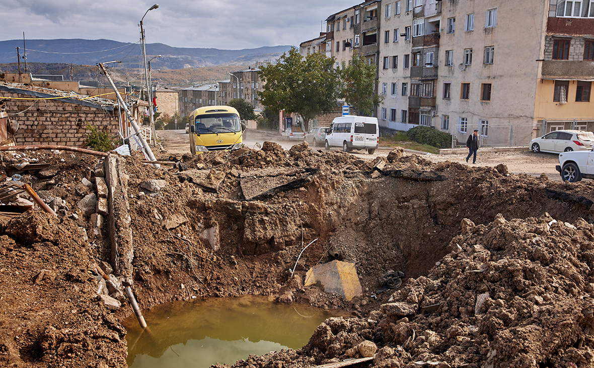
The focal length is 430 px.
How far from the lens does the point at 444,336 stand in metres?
5.32

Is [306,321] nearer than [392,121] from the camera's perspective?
Yes

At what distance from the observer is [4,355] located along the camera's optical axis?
5484 mm

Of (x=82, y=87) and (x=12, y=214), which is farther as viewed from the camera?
(x=82, y=87)

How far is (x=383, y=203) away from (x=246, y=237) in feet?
11.9

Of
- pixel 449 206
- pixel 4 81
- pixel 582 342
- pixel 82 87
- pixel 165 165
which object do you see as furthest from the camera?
pixel 82 87

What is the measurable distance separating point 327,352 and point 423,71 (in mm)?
33772

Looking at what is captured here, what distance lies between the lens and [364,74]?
37.4 metres

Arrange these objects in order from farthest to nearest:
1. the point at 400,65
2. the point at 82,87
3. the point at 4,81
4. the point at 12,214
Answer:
the point at 400,65 → the point at 82,87 → the point at 4,81 → the point at 12,214

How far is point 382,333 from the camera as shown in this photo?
6.07 m

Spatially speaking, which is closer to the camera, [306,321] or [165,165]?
[306,321]

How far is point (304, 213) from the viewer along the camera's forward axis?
36.1ft

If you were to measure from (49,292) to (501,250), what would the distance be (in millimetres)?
7353

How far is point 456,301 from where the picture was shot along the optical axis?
590cm

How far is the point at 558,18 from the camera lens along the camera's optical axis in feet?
83.5

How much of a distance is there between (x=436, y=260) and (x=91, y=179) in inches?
326

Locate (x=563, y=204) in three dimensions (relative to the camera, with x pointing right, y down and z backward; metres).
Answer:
(5.79, 0.45, -9.43)

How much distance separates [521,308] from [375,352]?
6.02 feet

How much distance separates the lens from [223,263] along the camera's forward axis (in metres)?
10.3

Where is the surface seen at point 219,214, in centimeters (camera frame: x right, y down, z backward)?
(-190, 75, -1065)

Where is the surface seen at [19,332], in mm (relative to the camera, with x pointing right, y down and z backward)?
(-3748, 2008, -5852)

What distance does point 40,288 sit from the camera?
7.00 metres

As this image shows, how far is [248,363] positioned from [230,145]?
1292 centimetres
